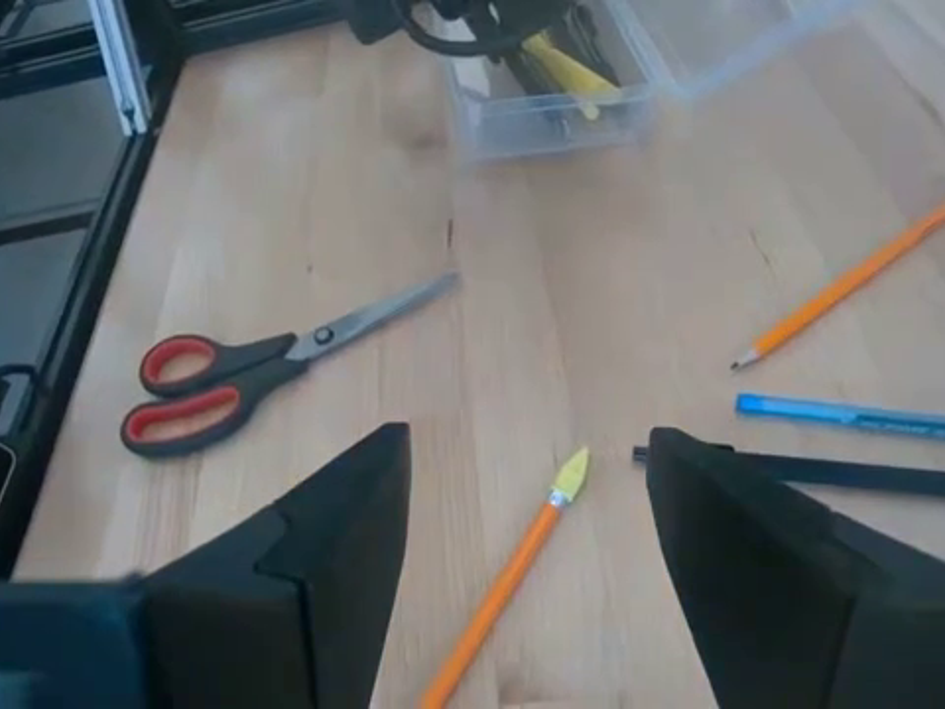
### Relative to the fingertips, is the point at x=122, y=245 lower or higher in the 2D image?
In the 2D image, the point at x=122, y=245 appears higher than the fingertips.

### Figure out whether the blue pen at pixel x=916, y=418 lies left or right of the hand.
Right, judging by the image.

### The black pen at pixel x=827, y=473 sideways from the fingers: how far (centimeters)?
Approximately 13.4 centimeters to the right.

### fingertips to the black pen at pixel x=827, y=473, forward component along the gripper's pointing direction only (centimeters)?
Still 13.1 centimeters.

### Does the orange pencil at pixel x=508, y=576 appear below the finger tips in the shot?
Yes.

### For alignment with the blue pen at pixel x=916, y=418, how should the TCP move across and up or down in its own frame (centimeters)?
It's 17.5 centimeters to the right and 6.3 centimeters down.

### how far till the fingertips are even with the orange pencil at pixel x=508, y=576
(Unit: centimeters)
Approx. 11.6 centimeters.

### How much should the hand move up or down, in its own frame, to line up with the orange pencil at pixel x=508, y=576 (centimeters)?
Move 12.1 centimeters down.

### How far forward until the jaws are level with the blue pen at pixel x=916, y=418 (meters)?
Close to 0.144 meters.

